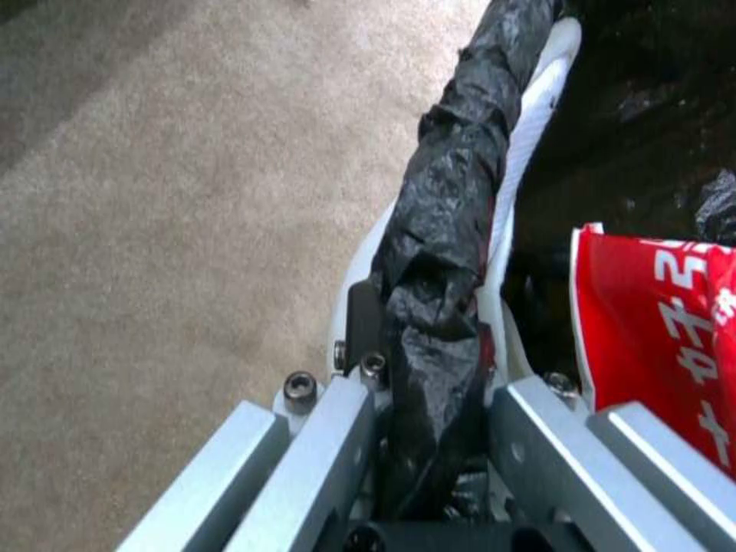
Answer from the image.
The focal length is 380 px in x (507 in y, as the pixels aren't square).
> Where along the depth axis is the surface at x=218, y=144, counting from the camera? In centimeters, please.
Roughly 52.3 cm
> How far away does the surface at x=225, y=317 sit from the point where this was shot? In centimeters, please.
Roughly 45.0 cm
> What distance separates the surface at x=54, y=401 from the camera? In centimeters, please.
Roughly 36.4 cm
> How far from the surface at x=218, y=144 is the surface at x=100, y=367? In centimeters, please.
Roughly 26.0 cm
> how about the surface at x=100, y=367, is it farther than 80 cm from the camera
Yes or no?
No
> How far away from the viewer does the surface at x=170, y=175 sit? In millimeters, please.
Roughly 483 mm
